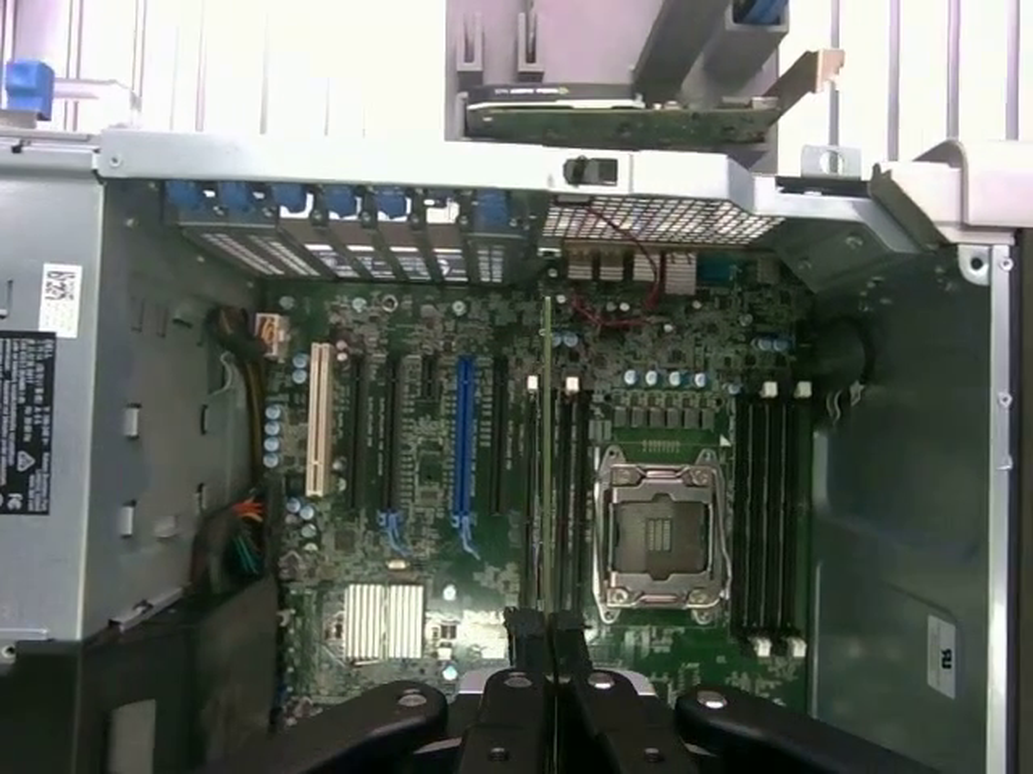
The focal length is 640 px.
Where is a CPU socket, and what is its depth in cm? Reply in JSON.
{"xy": [662, 549], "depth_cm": 37.1}
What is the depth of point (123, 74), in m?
0.39
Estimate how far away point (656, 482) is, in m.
0.37
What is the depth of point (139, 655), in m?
0.23
